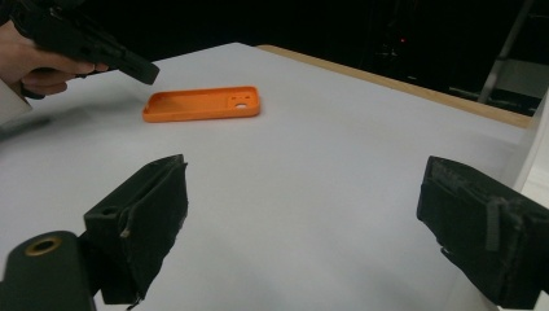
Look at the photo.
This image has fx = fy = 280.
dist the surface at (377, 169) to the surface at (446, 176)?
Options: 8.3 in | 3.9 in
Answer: 8.3 in
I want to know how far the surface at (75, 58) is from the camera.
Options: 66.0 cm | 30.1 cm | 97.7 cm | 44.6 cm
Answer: 30.1 cm
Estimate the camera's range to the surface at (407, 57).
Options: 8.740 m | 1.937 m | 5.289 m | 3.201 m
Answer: 1.937 m
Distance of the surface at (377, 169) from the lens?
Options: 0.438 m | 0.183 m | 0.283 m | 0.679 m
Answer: 0.283 m
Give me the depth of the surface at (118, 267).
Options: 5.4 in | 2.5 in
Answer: 2.5 in
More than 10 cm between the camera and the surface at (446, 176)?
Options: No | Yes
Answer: No
